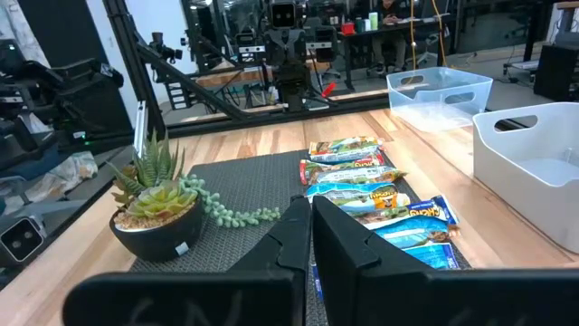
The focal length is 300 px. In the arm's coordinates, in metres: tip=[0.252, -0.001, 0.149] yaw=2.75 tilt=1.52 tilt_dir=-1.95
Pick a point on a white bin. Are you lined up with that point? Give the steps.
White bin: pixel (526, 158)
Going straight down, the gripper lands: below the picture
Error right in the picture ≈ 0.304 m
Error up in the picture ≈ 0.287 m
Picture right, in the arm's axes = (cos(yaw), sin(yaw)) = (cos(2.75), sin(2.75)) = (-0.924, 0.382)
Picture up, in the arm's axes = (-sin(yaw), cos(yaw)) = (-0.382, -0.924)
Move = error right × picture right + error up × picture up = 0.304 × (-0.924, 0.382) + 0.287 × (-0.382, -0.924) = (-0.391, -0.149) m
New position = tip + move = (0.252, -0.001) + (-0.391, -0.149) = (-0.139, -0.150) m
Length of the move = √((-0.391)² + (-0.149)²) = 0.418 m
Lined up (within 0.02 m)? 0.418 ≥ 0.02, so no
